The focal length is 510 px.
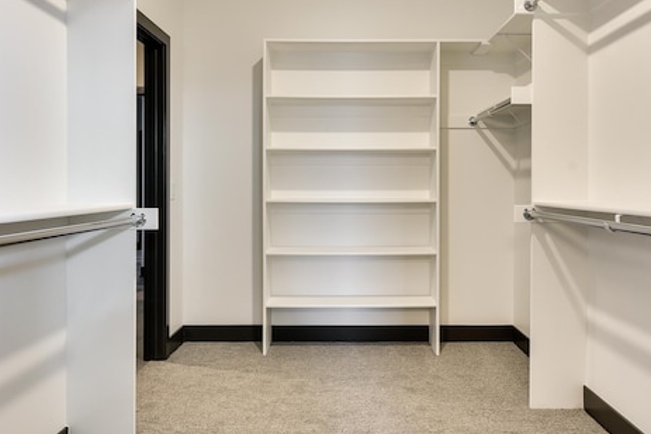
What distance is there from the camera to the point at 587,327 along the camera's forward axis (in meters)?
2.26

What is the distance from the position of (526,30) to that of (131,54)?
2040mm

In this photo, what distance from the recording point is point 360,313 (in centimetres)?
334

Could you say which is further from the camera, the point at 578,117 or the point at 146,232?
the point at 146,232

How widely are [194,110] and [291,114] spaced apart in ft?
2.10

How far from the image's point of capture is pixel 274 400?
8.03 ft

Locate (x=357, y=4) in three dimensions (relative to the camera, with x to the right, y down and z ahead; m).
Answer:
(0.21, -1.37, 3.21)

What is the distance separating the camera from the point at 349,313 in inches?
132

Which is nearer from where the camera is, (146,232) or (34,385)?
(34,385)

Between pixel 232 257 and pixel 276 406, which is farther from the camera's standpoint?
pixel 232 257

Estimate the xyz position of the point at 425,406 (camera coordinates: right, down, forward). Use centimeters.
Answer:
(46, 87, 235)

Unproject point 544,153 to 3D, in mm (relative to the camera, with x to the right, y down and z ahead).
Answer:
(984, -284, 2209)

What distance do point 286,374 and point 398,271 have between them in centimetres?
101

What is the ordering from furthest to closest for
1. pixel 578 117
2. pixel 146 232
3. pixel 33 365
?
pixel 146 232
pixel 578 117
pixel 33 365

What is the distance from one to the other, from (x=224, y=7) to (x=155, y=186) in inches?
49.1

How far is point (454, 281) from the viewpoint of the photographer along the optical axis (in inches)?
131

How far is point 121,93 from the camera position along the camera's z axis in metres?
1.86

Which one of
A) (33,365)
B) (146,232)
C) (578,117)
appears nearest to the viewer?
(33,365)

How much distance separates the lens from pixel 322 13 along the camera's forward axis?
10.6ft

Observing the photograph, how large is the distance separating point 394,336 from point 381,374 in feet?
1.91

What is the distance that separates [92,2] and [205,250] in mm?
1810

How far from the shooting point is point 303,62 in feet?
10.6

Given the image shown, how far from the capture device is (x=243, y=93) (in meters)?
3.30
